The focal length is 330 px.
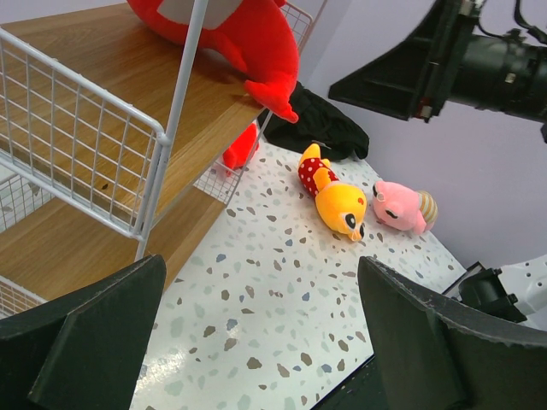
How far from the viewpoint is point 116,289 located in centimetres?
10.2

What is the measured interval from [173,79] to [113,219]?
0.509 ft

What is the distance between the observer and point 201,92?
0.296 meters

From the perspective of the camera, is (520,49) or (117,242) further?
(117,242)

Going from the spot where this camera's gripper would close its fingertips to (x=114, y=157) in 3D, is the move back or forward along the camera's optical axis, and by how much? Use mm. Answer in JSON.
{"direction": "forward", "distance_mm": 58}

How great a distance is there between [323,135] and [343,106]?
8.56 inches

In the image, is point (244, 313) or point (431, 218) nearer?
point (244, 313)

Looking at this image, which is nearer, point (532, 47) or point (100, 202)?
point (100, 202)

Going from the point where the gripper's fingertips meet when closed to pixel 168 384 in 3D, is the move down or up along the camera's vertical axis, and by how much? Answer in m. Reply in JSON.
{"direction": "down", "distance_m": 0.168}

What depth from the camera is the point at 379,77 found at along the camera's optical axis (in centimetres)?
29.6

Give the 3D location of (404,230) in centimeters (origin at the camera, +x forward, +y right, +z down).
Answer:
(73.0, 27.6, 4.9)

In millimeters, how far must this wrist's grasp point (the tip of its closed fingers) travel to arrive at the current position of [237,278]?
353

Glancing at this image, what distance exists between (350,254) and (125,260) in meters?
0.397

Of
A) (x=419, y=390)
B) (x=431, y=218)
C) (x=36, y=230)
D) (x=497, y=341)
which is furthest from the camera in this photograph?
(x=431, y=218)

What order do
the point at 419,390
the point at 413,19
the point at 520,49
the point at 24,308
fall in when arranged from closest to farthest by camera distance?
the point at 419,390
the point at 520,49
the point at 24,308
the point at 413,19

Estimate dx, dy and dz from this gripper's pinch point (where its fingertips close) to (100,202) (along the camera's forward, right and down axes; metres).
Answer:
(0.041, -0.094, -0.028)

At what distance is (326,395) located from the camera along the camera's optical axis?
1.403 feet

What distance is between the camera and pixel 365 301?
0.449 feet

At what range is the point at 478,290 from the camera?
514 mm

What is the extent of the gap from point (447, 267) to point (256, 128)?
52.6 centimetres

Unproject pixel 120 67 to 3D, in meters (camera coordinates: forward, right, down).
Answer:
(0.272, -0.131, -0.116)

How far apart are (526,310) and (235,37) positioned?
523 millimetres

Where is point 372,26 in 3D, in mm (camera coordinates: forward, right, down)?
(904, 255, -496)

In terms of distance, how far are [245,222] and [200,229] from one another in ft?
0.297

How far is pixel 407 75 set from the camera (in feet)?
0.937

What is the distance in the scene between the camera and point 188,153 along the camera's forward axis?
237 mm

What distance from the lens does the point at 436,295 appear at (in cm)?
9.6
